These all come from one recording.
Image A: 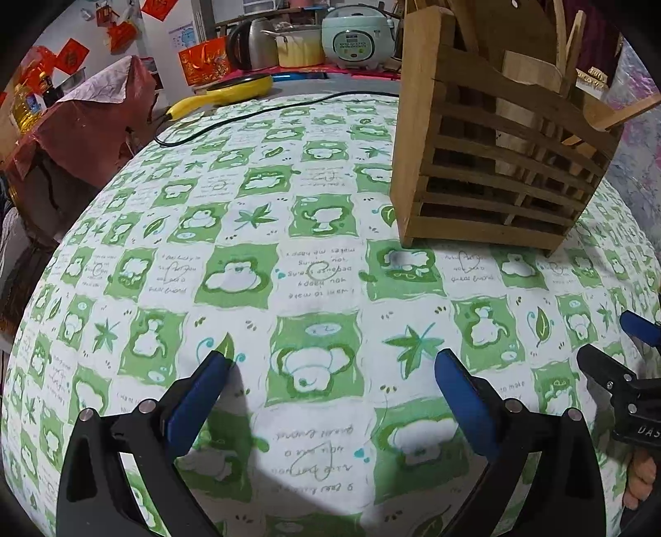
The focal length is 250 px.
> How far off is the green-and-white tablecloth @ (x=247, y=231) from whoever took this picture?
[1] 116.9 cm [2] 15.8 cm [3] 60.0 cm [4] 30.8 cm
[2] 15.8 cm
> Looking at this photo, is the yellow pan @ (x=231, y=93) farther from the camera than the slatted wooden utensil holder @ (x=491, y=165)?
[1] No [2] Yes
[2] Yes
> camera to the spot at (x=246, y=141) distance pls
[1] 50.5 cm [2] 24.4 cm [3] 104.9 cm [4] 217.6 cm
[2] 24.4 cm
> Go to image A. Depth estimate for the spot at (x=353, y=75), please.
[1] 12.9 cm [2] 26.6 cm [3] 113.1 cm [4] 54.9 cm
[4] 54.9 cm
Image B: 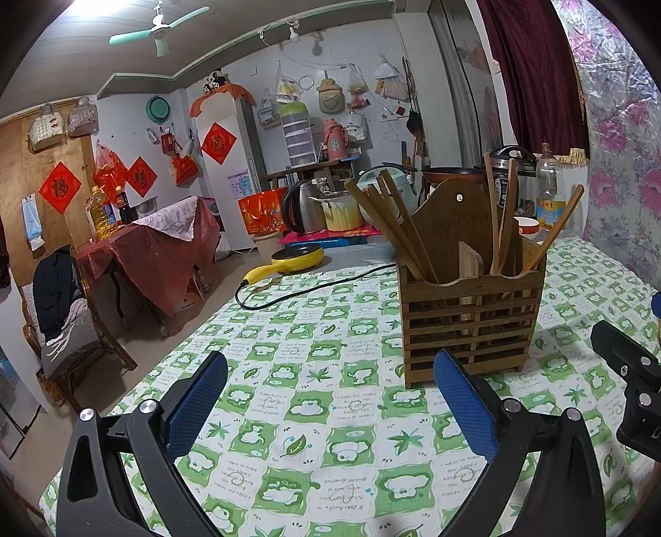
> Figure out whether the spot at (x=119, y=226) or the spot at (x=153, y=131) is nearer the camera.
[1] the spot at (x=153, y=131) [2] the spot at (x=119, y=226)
[2] the spot at (x=119, y=226)
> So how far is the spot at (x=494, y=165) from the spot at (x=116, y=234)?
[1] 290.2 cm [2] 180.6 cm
[2] 180.6 cm
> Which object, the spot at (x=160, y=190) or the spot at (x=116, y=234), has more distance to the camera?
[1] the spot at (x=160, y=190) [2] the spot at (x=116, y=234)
[1] the spot at (x=160, y=190)
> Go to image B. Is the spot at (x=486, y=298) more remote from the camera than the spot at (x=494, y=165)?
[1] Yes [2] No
[2] No
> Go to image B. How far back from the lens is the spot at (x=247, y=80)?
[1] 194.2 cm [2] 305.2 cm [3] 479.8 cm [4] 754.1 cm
[1] 194.2 cm
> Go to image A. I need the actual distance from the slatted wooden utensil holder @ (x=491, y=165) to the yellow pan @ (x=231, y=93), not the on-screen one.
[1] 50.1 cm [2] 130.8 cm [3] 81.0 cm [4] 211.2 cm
[1] 50.1 cm
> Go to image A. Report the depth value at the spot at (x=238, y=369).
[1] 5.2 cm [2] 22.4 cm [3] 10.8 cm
[3] 10.8 cm
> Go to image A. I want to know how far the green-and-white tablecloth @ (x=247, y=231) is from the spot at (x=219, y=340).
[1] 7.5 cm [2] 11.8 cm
[1] 7.5 cm
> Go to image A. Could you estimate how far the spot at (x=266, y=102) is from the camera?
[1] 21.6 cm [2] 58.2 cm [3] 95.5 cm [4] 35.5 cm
[4] 35.5 cm
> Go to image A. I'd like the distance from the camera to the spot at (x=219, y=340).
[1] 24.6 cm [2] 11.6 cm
[2] 11.6 cm
